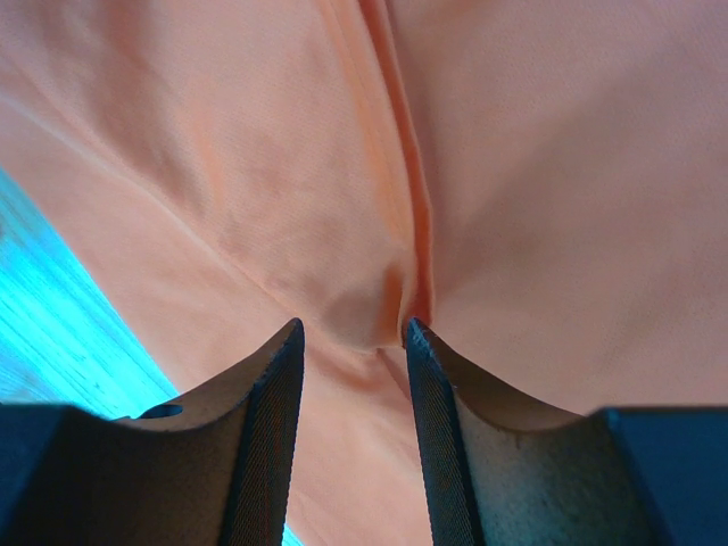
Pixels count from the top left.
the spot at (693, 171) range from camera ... 5 inches.
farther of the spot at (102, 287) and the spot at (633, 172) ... The spot at (102, 287).
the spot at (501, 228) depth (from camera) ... 6 inches.
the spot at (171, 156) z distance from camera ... 7 inches.
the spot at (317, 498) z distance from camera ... 9 inches.
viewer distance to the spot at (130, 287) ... 8 inches.
